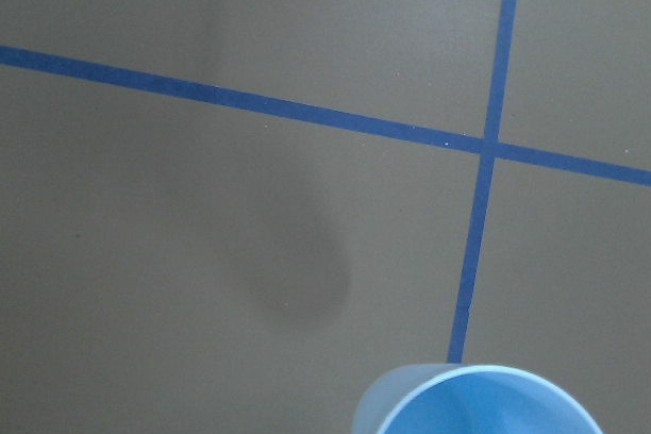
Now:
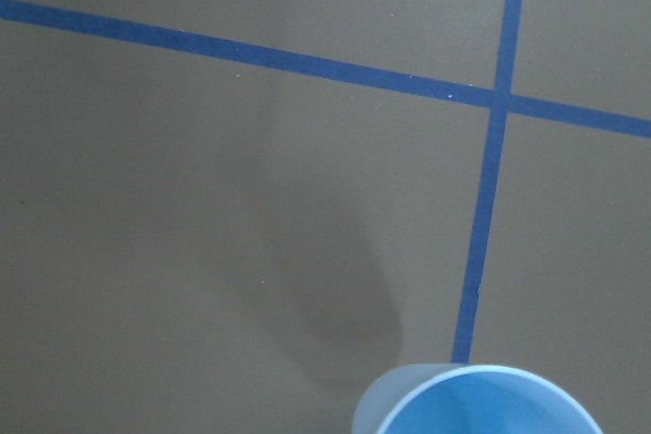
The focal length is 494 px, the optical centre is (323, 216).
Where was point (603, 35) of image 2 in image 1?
[576, 91]
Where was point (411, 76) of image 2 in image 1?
[413, 126]
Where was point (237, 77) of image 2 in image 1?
[265, 127]
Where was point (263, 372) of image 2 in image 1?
[284, 382]
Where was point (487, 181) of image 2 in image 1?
[477, 216]
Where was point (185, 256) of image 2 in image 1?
[218, 282]
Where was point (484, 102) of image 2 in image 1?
[475, 149]
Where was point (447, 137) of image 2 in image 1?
[443, 179]
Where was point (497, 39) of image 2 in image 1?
[486, 95]
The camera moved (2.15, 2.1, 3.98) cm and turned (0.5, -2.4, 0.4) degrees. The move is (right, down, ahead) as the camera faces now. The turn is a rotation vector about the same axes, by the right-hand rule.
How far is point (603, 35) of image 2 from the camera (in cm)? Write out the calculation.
Same point in image 1: (576, 91)
Lens distortion: small
With the camera's turn undone = (576, 91) rotated by (-0.5, 2.4, -0.4) degrees = (601, 91)
Shift in y = 91 - 35 = 56 px
Pixels from centre = 91 - 216 = -125 px
Depth = (focal length · move down - pixels from centre · move ahead) / shift = (494 · 2.1 - (-125) · 3.98) / 56 = (1037.4 - (-497.5)) / 56 = 1534.9 / 56 = 27.4 cm
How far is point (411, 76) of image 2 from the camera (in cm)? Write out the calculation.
Same point in image 1: (413, 126)
Lens distortion: small
With the camera's turn undone = (413, 126) rotated by (-0.5, 2.4, -0.4) degrees = (434, 129)
Shift in y = 129 - 76 = 53 px
Pixels from centre = 129 - 216 = -87 px
Depth = (focal length · move down - pixels from centre · move ahead) / shift = (494 · 2.1 - (-87) · 3.98) / 53 = (1037.4 - (-346.26)) / 53 = 1383.66 / 53 = 26.1 cm
